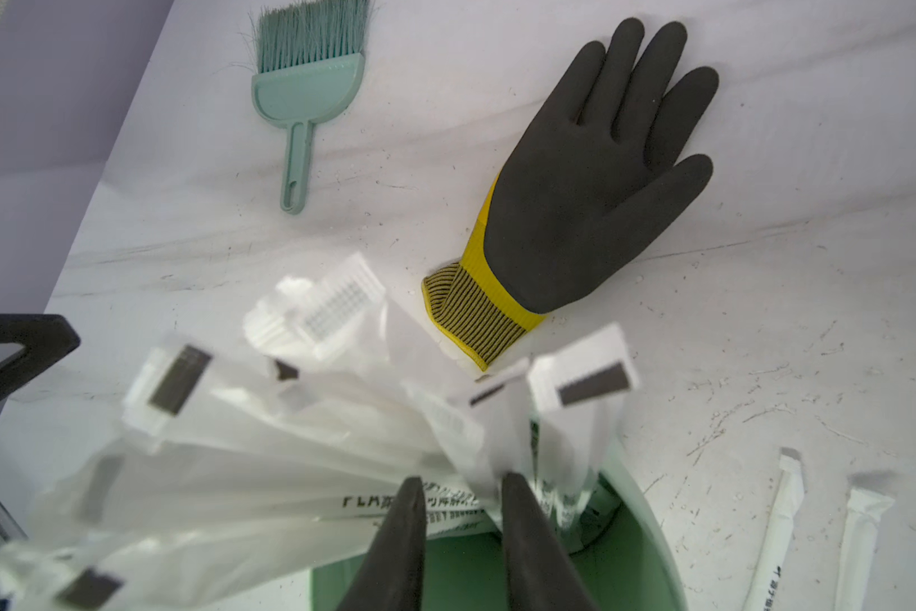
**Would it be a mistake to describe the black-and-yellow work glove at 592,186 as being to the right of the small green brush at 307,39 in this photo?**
no

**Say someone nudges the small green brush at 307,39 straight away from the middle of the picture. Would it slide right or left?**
left

